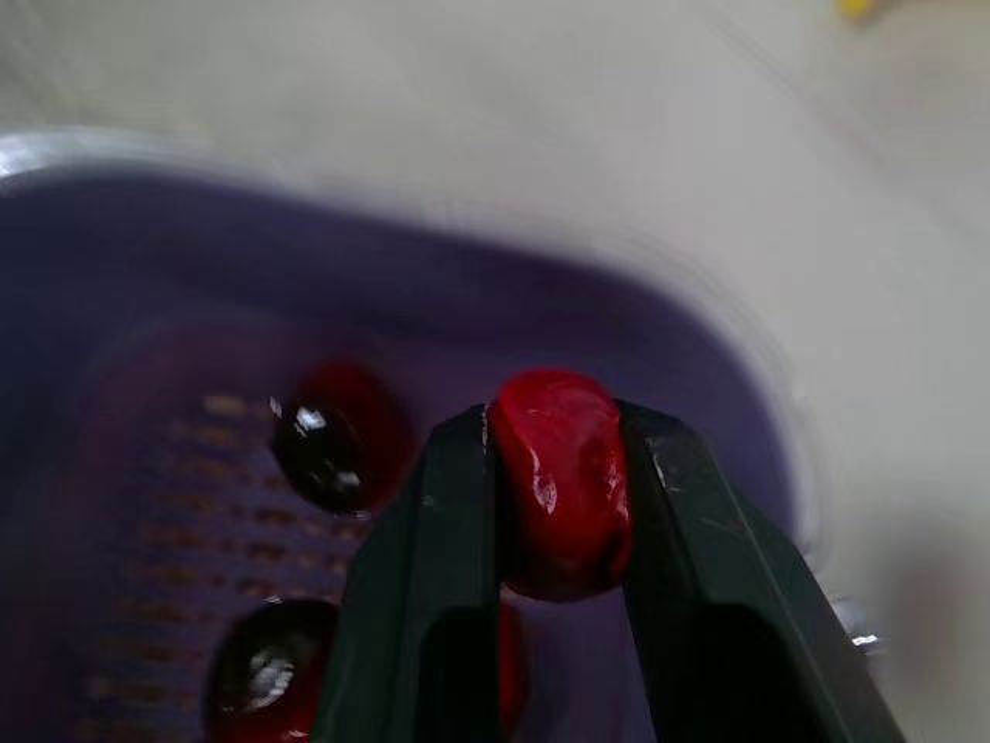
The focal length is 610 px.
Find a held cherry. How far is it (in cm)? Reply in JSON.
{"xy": [560, 482], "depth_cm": 7.1}
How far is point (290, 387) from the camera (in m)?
0.15
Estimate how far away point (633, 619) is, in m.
0.07
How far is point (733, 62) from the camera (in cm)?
20.5
